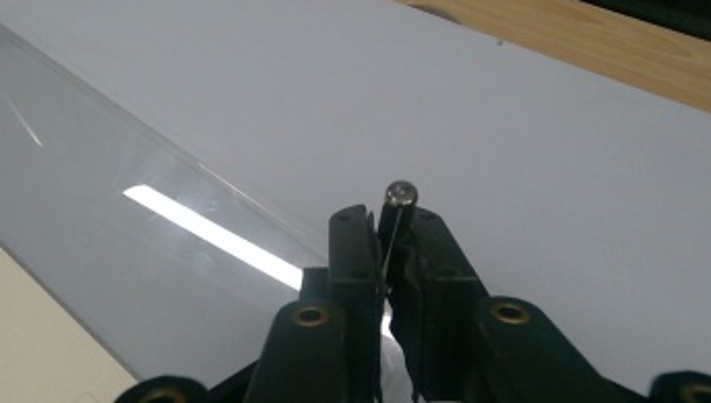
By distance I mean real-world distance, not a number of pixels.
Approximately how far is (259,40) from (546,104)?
13.9 cm

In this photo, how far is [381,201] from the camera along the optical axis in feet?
0.56

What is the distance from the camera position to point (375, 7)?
0.24m

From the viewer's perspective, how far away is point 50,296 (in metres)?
0.14

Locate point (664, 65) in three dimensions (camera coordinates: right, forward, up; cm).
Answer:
(17.7, 26.2, 7.8)

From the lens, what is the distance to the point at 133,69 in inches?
7.91

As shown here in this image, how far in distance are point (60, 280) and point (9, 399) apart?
0.04 metres

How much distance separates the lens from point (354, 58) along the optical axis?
21.7 cm

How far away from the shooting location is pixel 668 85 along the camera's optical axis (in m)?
0.25

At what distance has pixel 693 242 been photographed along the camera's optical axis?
0.17 m

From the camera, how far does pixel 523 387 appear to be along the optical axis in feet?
0.18

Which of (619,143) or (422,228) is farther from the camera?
(619,143)

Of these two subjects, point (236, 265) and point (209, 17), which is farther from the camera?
point (209, 17)

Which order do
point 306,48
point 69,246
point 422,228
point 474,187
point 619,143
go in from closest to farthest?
point 422,228
point 69,246
point 474,187
point 619,143
point 306,48

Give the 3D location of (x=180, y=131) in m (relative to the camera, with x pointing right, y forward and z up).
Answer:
(-0.071, 0.182, 0.029)

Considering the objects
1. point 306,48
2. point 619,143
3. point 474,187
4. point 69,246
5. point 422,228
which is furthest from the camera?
point 306,48

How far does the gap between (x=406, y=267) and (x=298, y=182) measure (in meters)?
0.09

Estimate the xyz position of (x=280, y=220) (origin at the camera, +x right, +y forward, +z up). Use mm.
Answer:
(-27, 161, -7)

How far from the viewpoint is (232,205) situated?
16.3cm

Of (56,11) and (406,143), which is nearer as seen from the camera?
(406,143)

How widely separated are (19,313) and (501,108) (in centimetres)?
19.9

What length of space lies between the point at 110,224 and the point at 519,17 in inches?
10.02

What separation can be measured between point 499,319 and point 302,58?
6.92 inches
